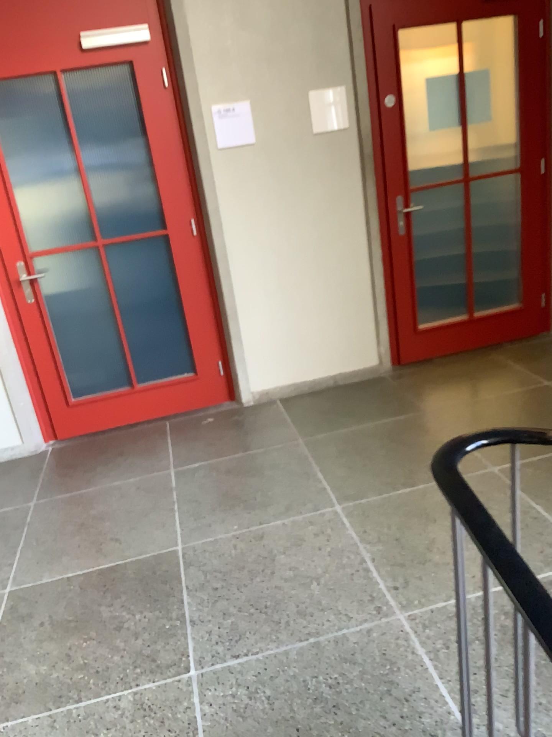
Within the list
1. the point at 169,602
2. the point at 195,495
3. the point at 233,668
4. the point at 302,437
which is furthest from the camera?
the point at 302,437

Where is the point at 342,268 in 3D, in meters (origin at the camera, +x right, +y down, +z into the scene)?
(0.39, -0.59, 3.74)

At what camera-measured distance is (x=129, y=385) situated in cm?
375

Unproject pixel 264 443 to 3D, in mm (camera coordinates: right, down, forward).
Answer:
(-67, 411, 3307)

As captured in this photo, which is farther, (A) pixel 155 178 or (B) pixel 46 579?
(A) pixel 155 178

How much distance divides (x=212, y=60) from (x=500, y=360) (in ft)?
8.12

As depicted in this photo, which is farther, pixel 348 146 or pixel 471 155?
pixel 471 155

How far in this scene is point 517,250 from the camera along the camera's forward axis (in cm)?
400

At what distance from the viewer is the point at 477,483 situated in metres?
2.59

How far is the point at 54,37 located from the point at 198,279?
142 centimetres

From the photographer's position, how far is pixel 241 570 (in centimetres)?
236

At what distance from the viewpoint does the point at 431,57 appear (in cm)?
355

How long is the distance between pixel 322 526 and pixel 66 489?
139 cm

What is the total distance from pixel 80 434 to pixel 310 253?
5.76ft

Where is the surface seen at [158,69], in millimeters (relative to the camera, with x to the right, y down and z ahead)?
(-620, -1548, 3229)

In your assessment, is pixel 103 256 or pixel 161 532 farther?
pixel 103 256

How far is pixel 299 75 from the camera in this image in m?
3.35

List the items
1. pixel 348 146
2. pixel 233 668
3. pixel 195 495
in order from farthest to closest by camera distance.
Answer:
1. pixel 348 146
2. pixel 195 495
3. pixel 233 668

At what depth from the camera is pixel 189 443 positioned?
3.44 meters

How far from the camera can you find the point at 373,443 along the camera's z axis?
10.3ft

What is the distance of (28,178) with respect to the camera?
10.8ft

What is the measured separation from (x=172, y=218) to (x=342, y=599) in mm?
2273

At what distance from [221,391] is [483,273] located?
1.86 meters
